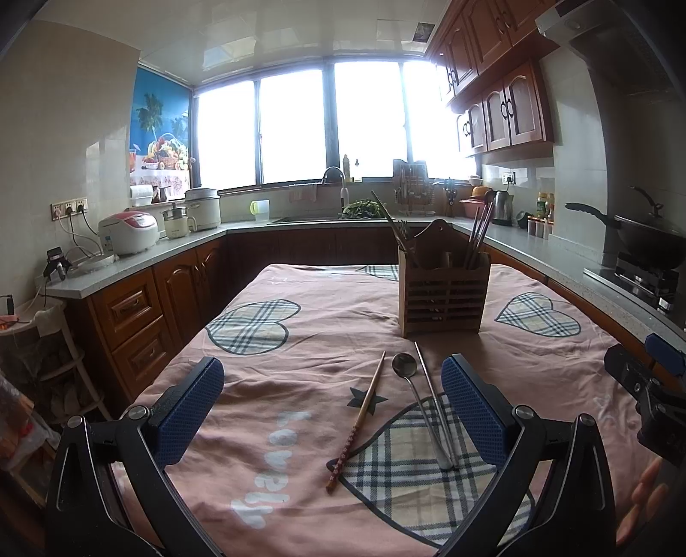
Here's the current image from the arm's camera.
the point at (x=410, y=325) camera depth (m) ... 0.406
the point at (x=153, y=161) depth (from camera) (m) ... 1.598
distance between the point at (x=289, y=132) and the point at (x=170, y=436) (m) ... 2.439
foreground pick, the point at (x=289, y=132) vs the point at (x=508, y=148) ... point at (x=508, y=148)
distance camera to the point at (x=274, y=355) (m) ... 0.374
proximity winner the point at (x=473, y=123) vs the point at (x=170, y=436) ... point at (x=170, y=436)
